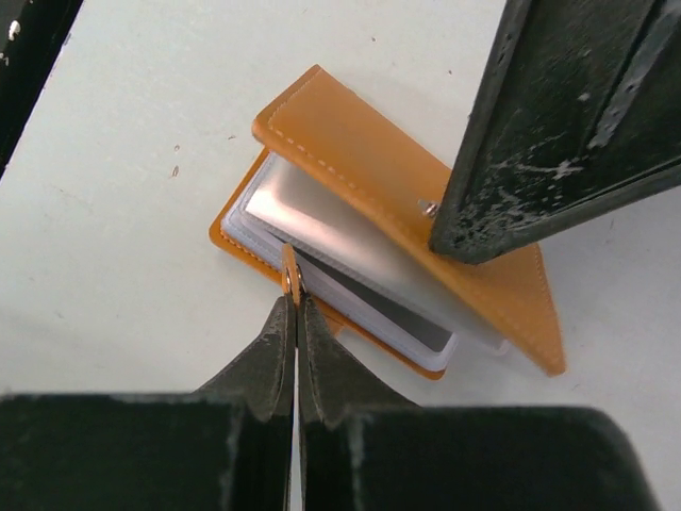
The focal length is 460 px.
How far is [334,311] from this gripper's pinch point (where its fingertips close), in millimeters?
23

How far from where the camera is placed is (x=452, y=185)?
0.11 metres

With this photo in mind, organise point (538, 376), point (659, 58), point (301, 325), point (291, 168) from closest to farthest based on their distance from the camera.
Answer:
point (659, 58) → point (301, 325) → point (291, 168) → point (538, 376)

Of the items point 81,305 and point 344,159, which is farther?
point 81,305

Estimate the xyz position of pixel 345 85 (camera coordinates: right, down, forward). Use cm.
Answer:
(0.2, -6.5, 17.8)

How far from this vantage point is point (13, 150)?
6.28 inches

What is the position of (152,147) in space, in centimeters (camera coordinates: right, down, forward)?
(-7.1, -4.1, 16.7)

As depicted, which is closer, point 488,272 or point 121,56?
point 488,272

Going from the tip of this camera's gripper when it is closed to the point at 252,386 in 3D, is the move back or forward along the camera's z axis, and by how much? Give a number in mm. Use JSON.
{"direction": "back", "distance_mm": 71}

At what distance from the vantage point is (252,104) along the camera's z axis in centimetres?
17.2

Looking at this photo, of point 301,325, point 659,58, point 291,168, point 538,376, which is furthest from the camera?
point 538,376

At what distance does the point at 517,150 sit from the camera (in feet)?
0.33

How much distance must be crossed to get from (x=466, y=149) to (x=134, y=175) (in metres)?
0.12

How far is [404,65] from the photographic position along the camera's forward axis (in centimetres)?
18.1

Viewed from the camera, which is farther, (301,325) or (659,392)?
(659,392)

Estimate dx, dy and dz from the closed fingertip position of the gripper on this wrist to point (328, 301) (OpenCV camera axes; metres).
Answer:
(0.010, 0.000, 0.015)

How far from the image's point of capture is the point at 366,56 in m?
0.18

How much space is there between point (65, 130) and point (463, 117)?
0.15 meters

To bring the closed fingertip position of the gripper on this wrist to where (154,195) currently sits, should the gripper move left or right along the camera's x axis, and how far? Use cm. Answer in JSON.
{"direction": "left", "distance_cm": 5.6}

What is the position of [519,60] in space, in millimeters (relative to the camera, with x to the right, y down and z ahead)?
(35, -38, 92)

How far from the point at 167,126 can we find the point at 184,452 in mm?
160

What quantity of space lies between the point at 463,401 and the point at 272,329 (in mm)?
122

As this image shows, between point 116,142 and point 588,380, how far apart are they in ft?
0.73

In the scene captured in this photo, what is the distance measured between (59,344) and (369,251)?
0.13m

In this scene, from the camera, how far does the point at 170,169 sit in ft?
0.55

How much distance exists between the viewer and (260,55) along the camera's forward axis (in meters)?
0.17

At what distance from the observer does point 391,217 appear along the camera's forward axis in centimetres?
11.1
